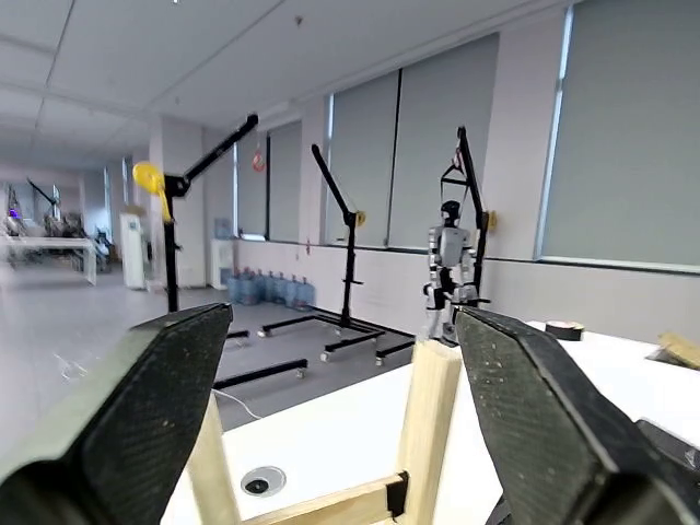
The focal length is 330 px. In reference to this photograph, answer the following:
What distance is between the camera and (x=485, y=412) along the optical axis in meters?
0.079

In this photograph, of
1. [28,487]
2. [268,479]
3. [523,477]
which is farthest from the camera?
[268,479]

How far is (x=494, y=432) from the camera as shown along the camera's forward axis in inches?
2.90

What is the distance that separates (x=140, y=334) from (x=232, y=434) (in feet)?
1.533

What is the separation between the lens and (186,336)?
7.4 cm

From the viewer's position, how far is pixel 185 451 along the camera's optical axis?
0.236 feet

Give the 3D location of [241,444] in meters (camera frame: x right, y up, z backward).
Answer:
(-0.148, -0.215, -0.452)

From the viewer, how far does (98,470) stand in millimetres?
50

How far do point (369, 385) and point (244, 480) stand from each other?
298 mm

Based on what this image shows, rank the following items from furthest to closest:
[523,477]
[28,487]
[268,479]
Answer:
[268,479] → [523,477] → [28,487]

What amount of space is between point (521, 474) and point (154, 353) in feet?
0.244

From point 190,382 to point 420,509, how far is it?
230 millimetres

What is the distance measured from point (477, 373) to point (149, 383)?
73 millimetres

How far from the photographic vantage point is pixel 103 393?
0.055 m

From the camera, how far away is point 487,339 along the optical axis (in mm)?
80

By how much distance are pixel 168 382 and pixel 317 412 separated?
50.5 centimetres

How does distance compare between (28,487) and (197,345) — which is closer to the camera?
(28,487)

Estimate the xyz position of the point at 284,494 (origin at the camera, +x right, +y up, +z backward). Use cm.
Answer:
(-7.3, -23.6, -37.6)

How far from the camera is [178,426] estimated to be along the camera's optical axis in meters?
0.070

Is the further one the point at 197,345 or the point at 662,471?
the point at 197,345

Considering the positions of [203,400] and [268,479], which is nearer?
[203,400]

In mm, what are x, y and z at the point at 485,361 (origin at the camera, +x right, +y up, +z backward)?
(33, -18, -80)

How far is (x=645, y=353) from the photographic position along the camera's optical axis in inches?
36.70
